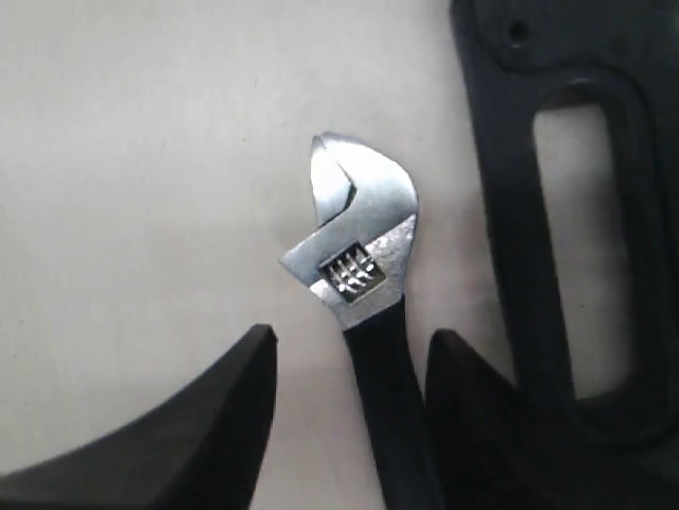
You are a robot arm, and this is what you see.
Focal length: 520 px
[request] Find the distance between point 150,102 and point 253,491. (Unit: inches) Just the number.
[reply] 4.7
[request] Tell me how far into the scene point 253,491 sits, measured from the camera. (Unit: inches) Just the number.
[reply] 4.0
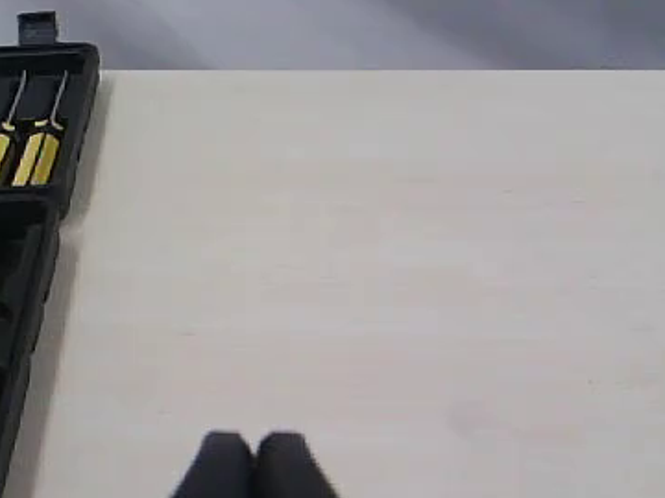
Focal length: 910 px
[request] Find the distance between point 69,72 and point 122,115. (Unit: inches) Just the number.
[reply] 1.7
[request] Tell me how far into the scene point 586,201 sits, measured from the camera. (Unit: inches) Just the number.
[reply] 19.1
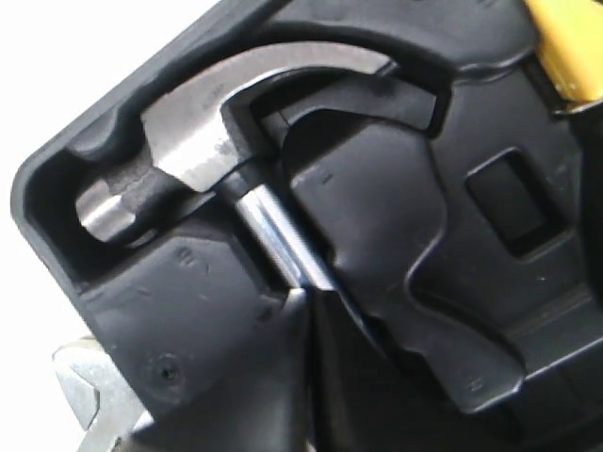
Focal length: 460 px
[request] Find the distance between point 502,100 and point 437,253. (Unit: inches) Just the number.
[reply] 1.4
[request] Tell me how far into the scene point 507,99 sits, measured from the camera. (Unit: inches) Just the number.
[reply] 3.8
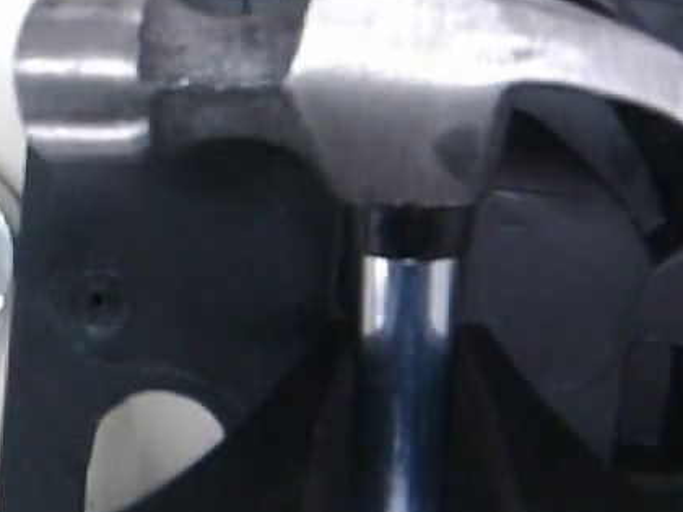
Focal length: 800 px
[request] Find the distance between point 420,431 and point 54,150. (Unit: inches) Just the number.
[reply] 2.2
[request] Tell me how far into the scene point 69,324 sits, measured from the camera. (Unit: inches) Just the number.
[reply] 5.0
